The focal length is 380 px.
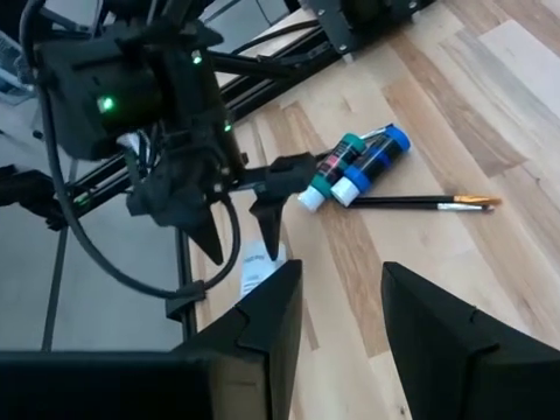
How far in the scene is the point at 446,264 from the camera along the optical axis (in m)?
0.347

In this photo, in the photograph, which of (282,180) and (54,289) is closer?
(282,180)

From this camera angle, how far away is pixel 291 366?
0.276 ft

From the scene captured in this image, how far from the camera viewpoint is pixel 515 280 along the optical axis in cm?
31.2

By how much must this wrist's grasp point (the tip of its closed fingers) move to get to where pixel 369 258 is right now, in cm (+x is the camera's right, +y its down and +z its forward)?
(7.5, 3.1, 28.1)

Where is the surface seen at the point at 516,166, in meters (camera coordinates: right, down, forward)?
(0.233, -0.043, 0.356)

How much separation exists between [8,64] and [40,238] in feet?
4.197

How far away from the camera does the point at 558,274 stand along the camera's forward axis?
29.8cm

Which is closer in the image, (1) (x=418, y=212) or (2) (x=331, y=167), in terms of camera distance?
(1) (x=418, y=212)

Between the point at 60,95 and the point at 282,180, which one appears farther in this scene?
the point at 282,180

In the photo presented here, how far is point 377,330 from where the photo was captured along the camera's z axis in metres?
0.351

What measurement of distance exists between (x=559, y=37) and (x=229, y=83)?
0.454m

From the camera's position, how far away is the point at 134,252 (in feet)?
5.965

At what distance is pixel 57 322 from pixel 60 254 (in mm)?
430

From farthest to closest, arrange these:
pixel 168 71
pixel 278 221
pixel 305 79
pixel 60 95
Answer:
1. pixel 305 79
2. pixel 278 221
3. pixel 168 71
4. pixel 60 95

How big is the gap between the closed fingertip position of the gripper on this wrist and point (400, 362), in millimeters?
29

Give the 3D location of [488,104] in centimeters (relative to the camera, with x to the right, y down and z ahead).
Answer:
(23.0, -11.7, 40.1)

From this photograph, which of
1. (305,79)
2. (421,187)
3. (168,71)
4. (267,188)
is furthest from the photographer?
(305,79)

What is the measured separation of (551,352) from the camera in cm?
5.7

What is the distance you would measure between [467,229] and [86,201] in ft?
2.005

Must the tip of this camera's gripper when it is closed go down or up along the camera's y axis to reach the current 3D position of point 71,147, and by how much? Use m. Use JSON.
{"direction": "up", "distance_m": 0.063}

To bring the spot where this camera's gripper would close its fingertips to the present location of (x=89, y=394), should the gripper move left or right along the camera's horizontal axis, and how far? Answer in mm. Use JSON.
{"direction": "left", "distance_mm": 36}

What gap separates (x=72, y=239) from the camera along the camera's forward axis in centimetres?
223.0

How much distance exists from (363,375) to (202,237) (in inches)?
7.93

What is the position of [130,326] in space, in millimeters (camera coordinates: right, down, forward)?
(-651, 507, 1696)

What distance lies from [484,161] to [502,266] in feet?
0.372

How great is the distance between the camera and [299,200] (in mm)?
442
